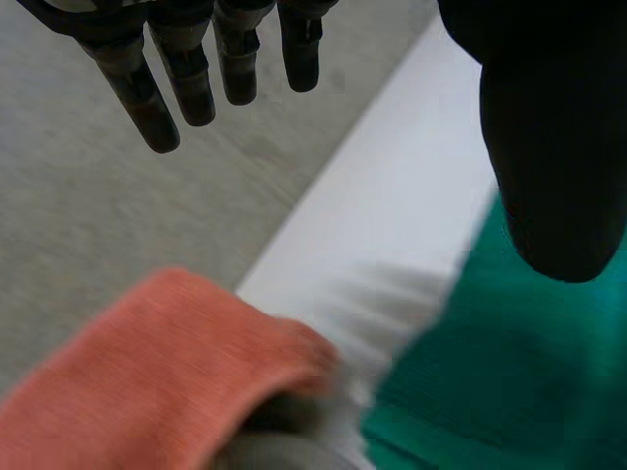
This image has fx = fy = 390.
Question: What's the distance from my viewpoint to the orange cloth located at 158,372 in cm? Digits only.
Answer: 20.5

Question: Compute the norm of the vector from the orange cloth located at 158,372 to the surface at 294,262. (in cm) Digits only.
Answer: 27.9

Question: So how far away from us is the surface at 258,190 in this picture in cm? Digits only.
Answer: 59.5

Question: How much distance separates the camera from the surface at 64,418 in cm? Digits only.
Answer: 19.1

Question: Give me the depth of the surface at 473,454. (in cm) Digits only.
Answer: 17.0

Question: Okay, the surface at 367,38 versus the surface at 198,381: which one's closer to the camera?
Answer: surface at 198,381

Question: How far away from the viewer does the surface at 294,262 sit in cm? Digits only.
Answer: 47.5

